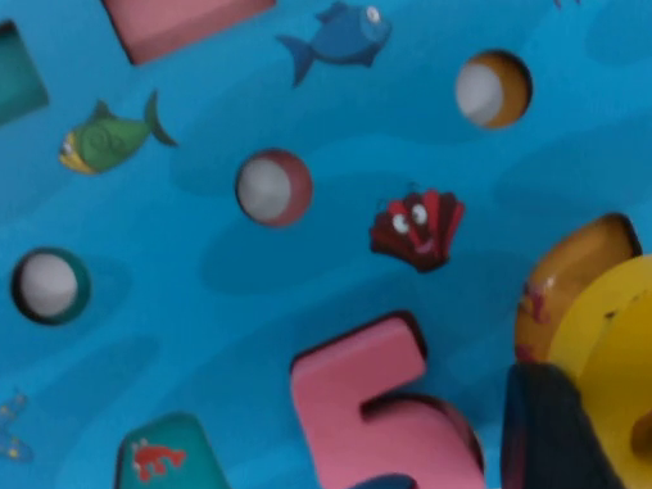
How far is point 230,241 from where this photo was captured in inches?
4.90

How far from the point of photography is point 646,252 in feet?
0.412

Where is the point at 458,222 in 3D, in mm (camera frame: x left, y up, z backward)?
(-21, 4, -125)

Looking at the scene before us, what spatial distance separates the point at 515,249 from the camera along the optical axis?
0.411ft

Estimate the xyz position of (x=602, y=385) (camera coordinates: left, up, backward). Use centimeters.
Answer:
(-3.7, -1.9, -10.3)

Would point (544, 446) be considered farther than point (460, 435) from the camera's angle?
No

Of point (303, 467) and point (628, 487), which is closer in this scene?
point (628, 487)

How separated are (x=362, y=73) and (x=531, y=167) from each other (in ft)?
0.102

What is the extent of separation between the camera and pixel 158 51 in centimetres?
12.5

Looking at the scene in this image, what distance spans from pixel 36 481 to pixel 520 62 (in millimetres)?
102

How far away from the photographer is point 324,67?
122 millimetres

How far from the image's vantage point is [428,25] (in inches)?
4.81

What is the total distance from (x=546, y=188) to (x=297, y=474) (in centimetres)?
6.1

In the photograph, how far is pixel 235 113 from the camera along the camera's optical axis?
0.123 meters

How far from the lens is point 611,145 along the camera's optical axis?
4.89 inches

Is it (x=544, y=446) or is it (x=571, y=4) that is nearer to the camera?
(x=544, y=446)

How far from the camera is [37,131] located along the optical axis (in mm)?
122

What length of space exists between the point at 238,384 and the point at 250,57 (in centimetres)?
5.2

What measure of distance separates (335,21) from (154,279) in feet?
0.163

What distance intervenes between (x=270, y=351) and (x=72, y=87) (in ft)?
0.167

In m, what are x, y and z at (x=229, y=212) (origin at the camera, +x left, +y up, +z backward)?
(0.015, 0.005, -0.124)
